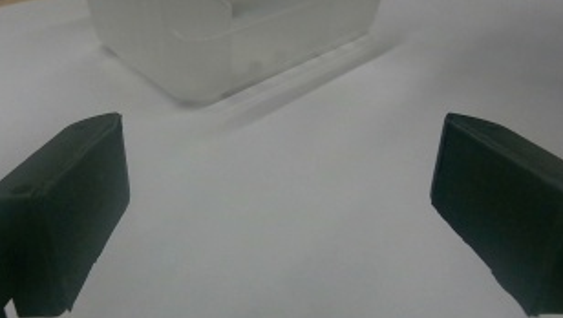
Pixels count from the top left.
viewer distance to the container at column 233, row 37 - 236 millimeters
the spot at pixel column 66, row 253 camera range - 70 millimeters
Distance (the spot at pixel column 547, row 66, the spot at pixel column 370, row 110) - 198 millimeters
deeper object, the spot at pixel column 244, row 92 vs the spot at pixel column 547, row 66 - the spot at pixel column 547, row 66
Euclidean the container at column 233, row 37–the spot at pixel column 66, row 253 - 189 millimeters
